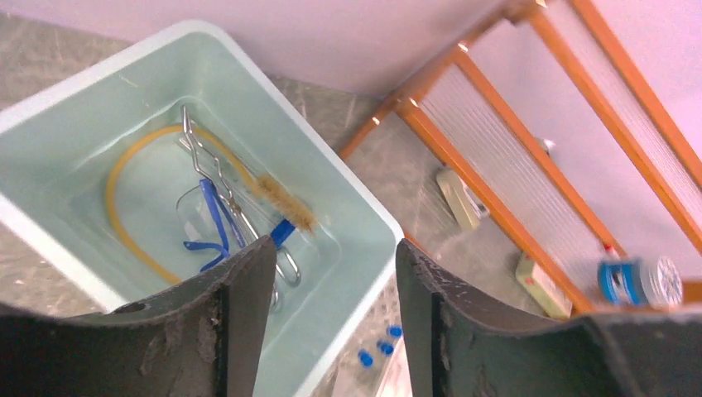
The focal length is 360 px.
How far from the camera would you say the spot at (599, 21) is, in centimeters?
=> About 34.1cm.
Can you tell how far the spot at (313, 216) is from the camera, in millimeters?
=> About 412mm.
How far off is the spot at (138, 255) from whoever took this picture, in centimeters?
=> About 36.5cm.
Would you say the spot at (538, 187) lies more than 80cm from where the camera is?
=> No.
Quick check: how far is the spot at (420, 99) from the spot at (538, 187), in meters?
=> About 0.222m.
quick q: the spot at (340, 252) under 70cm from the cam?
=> Yes.
